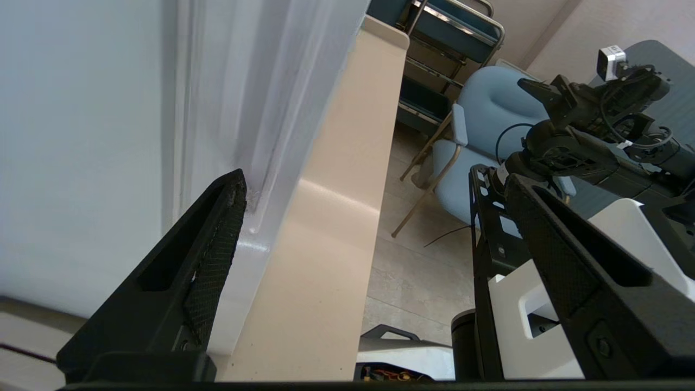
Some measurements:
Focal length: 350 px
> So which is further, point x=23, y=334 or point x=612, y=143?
point x=612, y=143
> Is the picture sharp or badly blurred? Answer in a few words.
Mostly sharp, no bad blur
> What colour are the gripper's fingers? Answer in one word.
Black
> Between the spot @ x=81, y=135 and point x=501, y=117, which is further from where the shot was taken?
point x=501, y=117
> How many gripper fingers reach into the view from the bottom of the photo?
There are two gripper fingers.
